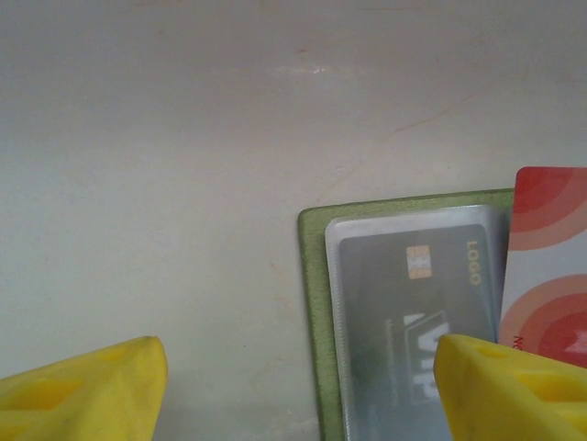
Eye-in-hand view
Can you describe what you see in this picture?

Your two yellow gripper fingers are above a pale, slightly scuffed surface, where a green holder with a grey chip card in a clear sleeve lies beside a red and white card at the right edge.

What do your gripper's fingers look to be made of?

They seem to be made of yellow plastic.

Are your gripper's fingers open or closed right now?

Open

So how far is the surface at (143, 53) from the card holder at pixel (313, 311) in mm? No need to be exact. Digits only.

109

What's the as-the-crow-flies distance from the surface at (84, 53) to the surface at (440, 304) in mm? No need to be exact. Digits only.

153

